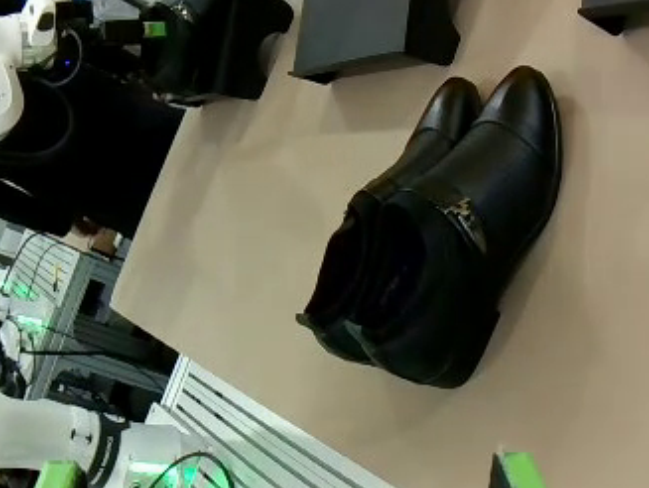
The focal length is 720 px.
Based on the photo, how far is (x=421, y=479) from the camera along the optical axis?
53.6 cm

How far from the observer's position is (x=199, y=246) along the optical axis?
3.340 feet

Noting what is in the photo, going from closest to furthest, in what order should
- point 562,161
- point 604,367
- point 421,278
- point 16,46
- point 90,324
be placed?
1. point 604,367
2. point 421,278
3. point 562,161
4. point 16,46
5. point 90,324

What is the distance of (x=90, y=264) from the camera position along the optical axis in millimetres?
2075

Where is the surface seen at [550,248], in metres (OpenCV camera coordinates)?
(0.171, 0.003, 0.527)

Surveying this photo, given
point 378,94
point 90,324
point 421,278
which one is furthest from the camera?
point 90,324

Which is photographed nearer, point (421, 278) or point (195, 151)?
point (421, 278)

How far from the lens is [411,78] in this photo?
0.759 meters

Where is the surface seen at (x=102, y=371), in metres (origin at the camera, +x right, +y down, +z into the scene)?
(-0.676, 0.390, 2.098)

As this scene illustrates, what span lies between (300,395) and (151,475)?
472mm

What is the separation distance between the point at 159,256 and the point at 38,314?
1.238 meters

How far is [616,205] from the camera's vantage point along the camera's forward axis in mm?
493

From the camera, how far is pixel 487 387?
0.524 m

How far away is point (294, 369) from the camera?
28.59 inches

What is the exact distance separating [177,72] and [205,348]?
0.411 meters

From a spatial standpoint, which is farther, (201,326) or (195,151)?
(195,151)

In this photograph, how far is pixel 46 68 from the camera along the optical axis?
0.995 metres

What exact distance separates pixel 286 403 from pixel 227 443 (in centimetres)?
36.2

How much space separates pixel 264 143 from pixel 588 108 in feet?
1.718

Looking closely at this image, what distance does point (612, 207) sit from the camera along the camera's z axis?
0.494 meters

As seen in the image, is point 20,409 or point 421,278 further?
point 20,409

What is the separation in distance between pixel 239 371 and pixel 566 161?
17.42 inches

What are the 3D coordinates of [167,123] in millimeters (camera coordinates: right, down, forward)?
(-343, -267, 1548)
